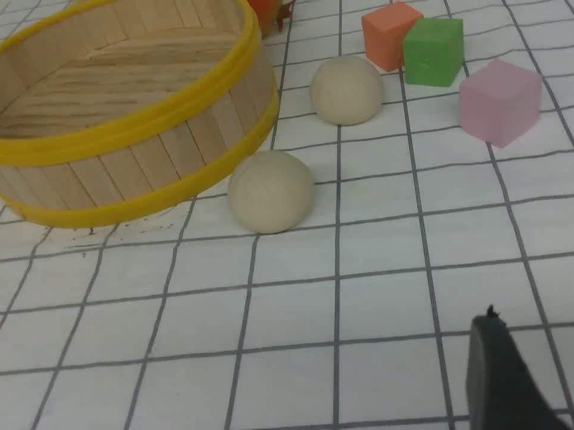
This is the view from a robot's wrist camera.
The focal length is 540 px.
Depth of the basket at 120,155 from the viewer in centimetres? Roughly is fine.
Answer: Its depth is about 33 centimeters.
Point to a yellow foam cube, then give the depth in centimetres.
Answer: This image doesn't seem to have a yellow foam cube in it.
